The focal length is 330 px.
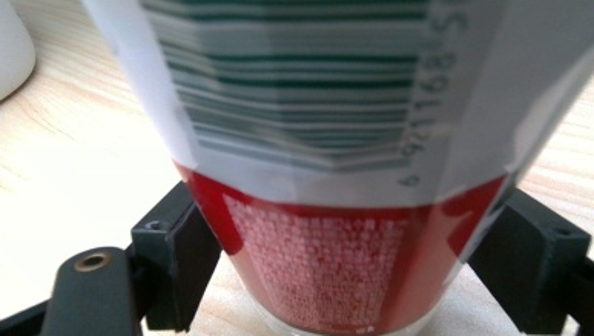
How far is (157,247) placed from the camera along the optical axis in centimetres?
6.6

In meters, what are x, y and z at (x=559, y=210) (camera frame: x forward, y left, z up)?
(0.133, -0.108, -0.018)

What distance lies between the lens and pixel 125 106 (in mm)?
189

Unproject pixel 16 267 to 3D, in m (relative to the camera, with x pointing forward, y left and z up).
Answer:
(0.132, 0.109, -0.039)

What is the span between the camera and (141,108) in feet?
0.617

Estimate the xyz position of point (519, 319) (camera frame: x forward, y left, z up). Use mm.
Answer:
(70, -47, -32)

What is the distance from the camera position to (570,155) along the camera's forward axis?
15.0cm

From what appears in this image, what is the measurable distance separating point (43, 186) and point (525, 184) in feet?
0.714

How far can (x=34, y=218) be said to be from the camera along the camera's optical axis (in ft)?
0.480

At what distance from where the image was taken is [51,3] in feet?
0.899

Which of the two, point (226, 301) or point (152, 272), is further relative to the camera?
point (226, 301)

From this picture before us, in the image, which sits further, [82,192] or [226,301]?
[82,192]

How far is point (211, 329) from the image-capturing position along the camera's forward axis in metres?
0.114

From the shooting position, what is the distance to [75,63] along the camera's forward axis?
8.61 inches

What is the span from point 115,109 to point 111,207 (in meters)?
0.068

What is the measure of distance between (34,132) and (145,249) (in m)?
0.161

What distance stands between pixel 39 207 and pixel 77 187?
0.054 feet

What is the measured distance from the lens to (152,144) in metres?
0.169

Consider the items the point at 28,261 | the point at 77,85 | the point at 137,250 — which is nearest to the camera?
the point at 137,250

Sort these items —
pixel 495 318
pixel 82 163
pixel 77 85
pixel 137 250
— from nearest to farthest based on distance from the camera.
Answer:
pixel 137 250 → pixel 495 318 → pixel 82 163 → pixel 77 85

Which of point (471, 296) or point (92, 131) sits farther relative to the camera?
point (92, 131)

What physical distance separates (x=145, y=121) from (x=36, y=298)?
0.303ft

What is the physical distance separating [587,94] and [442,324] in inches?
6.13
